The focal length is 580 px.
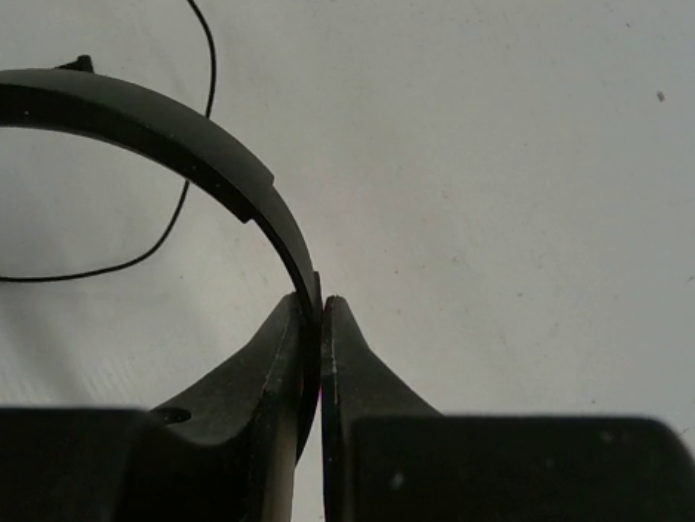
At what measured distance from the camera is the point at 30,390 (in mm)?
301

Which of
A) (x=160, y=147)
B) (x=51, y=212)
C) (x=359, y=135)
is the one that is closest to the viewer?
(x=160, y=147)

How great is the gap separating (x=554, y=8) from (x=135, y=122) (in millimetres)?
372

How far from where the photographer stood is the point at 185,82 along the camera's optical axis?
33.5 cm

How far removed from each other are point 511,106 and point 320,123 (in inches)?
5.07

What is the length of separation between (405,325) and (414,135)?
118 mm

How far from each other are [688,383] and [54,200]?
1.338ft

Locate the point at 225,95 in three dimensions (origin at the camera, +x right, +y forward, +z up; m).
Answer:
(-0.072, 0.340, 0.098)

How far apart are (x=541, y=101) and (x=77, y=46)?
0.29 metres

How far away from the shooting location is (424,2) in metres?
0.37

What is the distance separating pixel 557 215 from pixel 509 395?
0.12m

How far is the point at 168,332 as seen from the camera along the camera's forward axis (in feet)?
1.04

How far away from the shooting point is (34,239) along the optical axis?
0.31 m

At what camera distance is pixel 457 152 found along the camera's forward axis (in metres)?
0.37

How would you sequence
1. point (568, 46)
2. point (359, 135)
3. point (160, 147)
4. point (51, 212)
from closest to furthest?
point (160, 147)
point (51, 212)
point (359, 135)
point (568, 46)

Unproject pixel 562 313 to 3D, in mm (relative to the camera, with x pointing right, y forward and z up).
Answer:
(136, 370, -33)

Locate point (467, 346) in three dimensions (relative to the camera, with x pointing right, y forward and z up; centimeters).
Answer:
(7.3, 35.5, -5.2)

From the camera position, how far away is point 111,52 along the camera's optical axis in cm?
32.8

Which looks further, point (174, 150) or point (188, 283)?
point (188, 283)

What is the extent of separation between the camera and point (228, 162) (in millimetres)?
116

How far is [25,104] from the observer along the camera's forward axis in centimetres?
10.6

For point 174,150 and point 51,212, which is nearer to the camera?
point 174,150

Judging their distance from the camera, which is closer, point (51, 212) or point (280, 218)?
point (280, 218)
